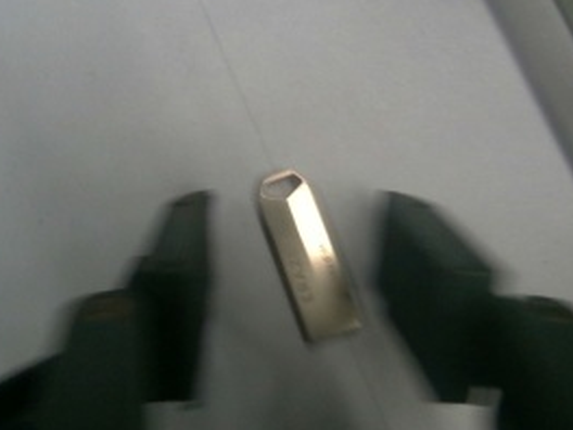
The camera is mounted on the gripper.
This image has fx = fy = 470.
How wide is the slim gold-toned metal USB stick near (311, 253), for grasping purposes?

For the slim gold-toned metal USB stick near (311, 253), the width is 1.4 centimeters.

What's the span of the slim gold-toned metal USB stick near (311, 253) along its longest direction?

In real life, the slim gold-toned metal USB stick near (311, 253) is about 4.0 centimeters long.

